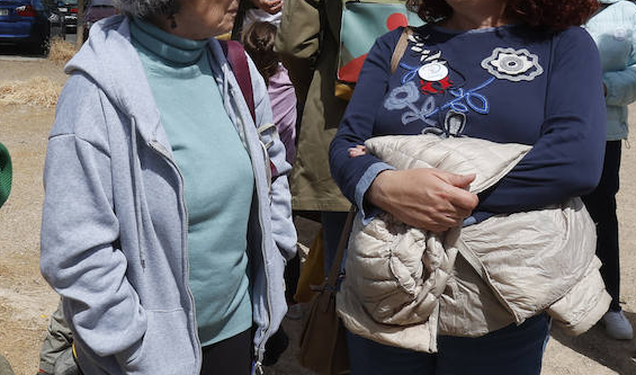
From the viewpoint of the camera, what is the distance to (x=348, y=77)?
2.83 meters

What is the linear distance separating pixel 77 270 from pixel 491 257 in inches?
37.6

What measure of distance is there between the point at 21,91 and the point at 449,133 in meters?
10.3

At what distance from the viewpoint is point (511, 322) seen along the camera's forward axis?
6.68 feet

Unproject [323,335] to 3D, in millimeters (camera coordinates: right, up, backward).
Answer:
(7, -429, -2457)

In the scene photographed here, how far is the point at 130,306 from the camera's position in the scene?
6.14 feet

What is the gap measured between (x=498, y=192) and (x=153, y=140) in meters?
0.80

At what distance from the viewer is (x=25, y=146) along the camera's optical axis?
27.5 ft

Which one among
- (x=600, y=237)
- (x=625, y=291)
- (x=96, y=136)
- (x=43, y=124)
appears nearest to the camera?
(x=96, y=136)

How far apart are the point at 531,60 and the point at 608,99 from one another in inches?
98.7

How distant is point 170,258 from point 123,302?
163mm

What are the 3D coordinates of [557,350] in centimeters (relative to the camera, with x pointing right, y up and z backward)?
(120, -83, -449)

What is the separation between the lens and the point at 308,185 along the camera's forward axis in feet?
10.0

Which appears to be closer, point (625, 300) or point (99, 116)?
point (99, 116)

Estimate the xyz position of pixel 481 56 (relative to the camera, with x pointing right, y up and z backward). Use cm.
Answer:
(39, 33, -208)

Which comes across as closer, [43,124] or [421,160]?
[421,160]

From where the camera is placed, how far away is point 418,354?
2.17m

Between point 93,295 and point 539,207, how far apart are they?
106cm

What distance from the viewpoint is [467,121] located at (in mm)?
2058

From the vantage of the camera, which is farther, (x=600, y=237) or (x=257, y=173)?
(x=600, y=237)

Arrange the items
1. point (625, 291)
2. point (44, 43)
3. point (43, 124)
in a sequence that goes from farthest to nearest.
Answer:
point (44, 43), point (43, 124), point (625, 291)

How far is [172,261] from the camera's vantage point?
1957mm

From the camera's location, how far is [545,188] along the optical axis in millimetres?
1983
